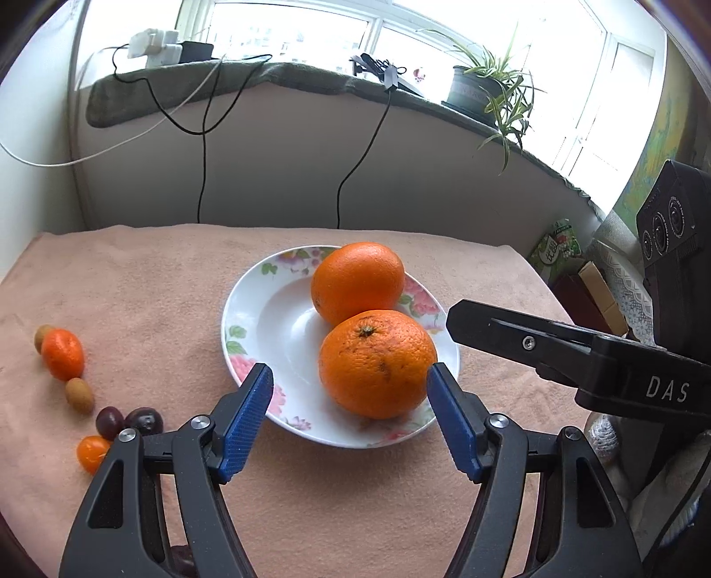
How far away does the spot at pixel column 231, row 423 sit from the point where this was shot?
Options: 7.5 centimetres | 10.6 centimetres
7.5 centimetres
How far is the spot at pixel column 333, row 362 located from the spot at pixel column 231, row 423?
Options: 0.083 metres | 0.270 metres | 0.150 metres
0.083 metres
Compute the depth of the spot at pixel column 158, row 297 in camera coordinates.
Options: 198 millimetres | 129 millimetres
198 millimetres
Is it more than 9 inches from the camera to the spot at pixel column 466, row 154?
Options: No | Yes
Yes
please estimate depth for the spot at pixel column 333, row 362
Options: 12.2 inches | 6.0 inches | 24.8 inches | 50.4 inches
6.0 inches
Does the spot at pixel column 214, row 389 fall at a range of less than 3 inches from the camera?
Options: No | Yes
No
